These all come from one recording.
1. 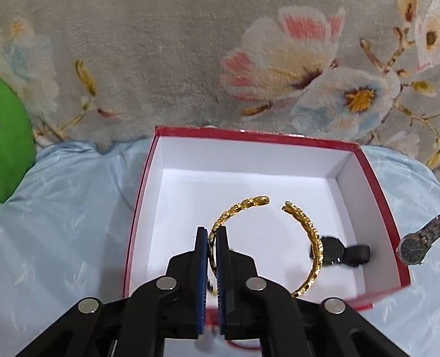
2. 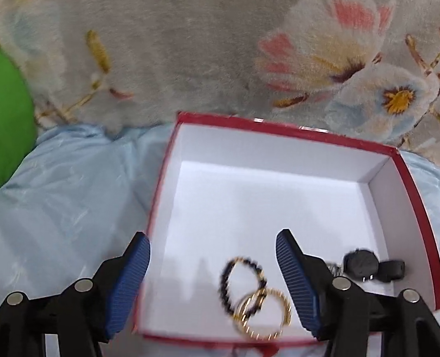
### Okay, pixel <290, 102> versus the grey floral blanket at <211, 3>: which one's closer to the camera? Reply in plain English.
Out of pixel <290, 102> and the grey floral blanket at <211, 3>, closest to the camera is the grey floral blanket at <211, 3>.

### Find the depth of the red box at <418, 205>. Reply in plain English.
The red box at <418, 205> lies at roughly 264 millimeters from the camera.

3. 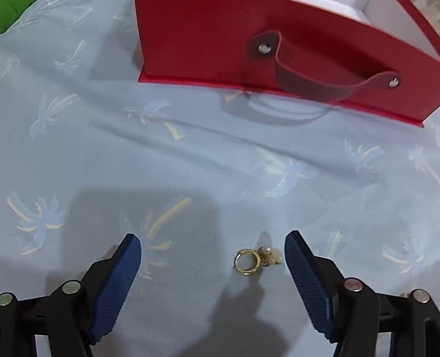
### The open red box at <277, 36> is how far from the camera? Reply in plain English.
The open red box at <277, 36> lies at roughly 152 millimeters from the camera.

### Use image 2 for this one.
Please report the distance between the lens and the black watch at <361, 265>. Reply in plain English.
The camera is separated from the black watch at <361, 265> by 278 millimeters.

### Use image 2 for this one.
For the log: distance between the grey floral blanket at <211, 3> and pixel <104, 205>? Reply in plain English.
The Euclidean distance from the grey floral blanket at <211, 3> to pixel <104, 205> measures 285 millimeters.

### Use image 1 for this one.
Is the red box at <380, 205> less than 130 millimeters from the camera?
No.

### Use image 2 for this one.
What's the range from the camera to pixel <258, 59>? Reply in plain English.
The photo places pixel <258, 59> at a depth of 309 millimeters.

